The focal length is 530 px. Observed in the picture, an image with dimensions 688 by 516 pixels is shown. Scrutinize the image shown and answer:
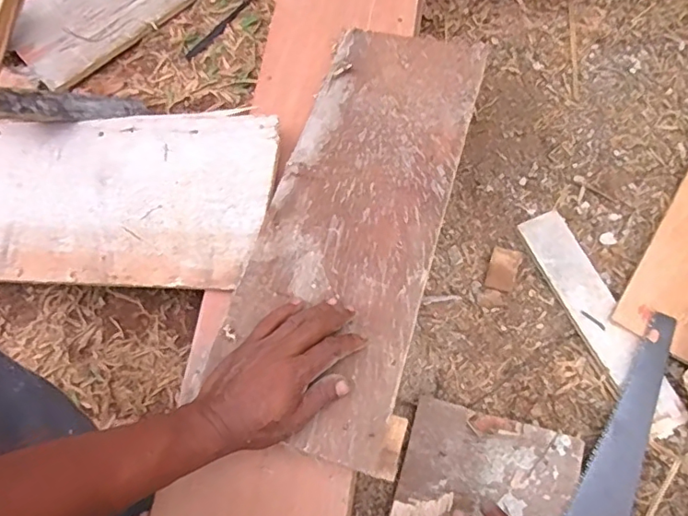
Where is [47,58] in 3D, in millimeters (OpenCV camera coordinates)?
(-460, -310, 826)

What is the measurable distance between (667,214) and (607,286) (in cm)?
13.0

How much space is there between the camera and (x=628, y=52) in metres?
0.826

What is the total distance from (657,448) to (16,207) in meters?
0.819

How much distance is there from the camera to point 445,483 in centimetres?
61.5

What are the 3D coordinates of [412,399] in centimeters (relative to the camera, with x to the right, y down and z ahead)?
(8.7, 18.0, 67.5)

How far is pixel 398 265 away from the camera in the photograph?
1.768 feet

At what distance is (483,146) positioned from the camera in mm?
783

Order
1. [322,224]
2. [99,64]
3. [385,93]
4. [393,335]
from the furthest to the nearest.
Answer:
1. [99,64]
2. [385,93]
3. [322,224]
4. [393,335]

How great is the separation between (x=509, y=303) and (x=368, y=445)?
12.70 inches

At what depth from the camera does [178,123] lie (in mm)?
632

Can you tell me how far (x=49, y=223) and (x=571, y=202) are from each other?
678 millimetres

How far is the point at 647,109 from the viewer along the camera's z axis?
2.593 feet

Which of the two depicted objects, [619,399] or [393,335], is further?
[619,399]

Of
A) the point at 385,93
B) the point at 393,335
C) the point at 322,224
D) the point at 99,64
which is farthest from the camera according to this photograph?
the point at 99,64

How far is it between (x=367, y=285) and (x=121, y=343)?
0.367 m

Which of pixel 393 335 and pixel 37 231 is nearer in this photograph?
pixel 393 335

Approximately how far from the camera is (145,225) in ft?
1.968

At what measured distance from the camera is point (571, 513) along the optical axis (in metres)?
0.596

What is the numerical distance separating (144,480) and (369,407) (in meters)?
0.197

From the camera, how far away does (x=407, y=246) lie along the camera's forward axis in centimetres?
54.7

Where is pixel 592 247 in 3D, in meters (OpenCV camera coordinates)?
(0.337, -0.014, 0.720)

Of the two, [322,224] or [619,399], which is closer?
[322,224]
